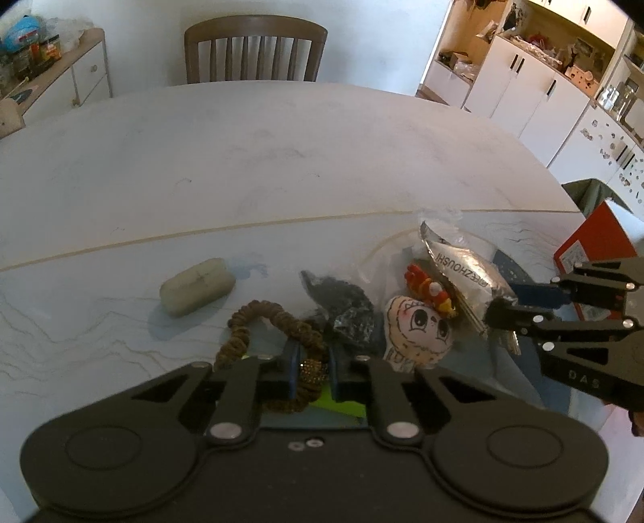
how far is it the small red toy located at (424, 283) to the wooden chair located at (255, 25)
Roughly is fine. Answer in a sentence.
The actual distance between the small red toy and the wooden chair is close to 95 centimeters.
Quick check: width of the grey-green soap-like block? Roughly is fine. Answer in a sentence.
The grey-green soap-like block is roughly 3 centimeters across.
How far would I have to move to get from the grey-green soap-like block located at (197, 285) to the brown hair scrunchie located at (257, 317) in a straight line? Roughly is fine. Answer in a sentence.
The distance separating the grey-green soap-like block and the brown hair scrunchie is roughly 4 centimeters.
